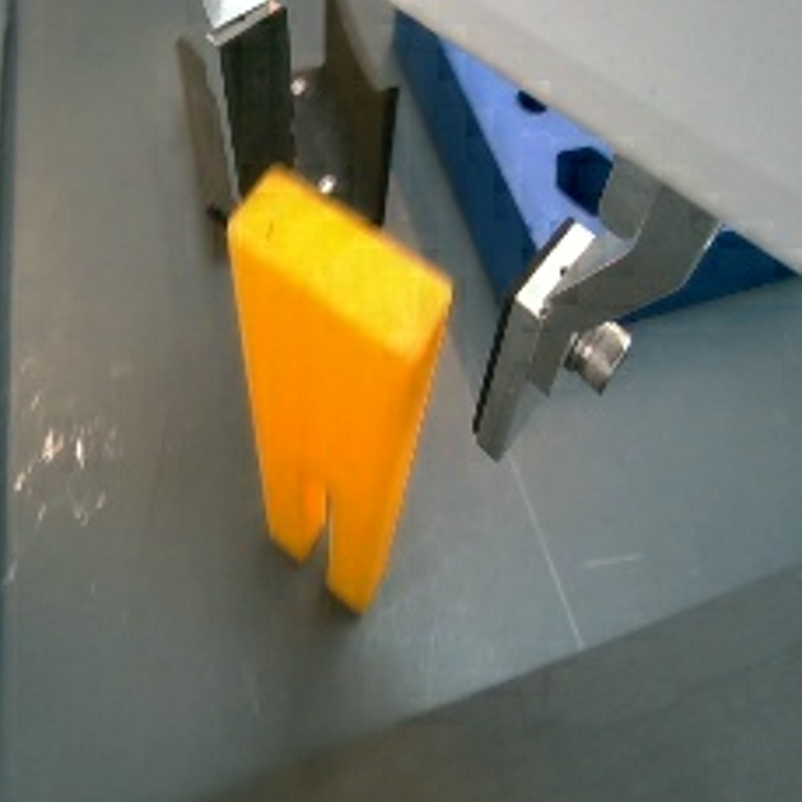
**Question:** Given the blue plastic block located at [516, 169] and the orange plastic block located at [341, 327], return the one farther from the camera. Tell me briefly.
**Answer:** The farther one is the blue plastic block.

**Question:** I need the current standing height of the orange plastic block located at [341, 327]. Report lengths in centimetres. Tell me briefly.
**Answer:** I'd say 15.0cm.

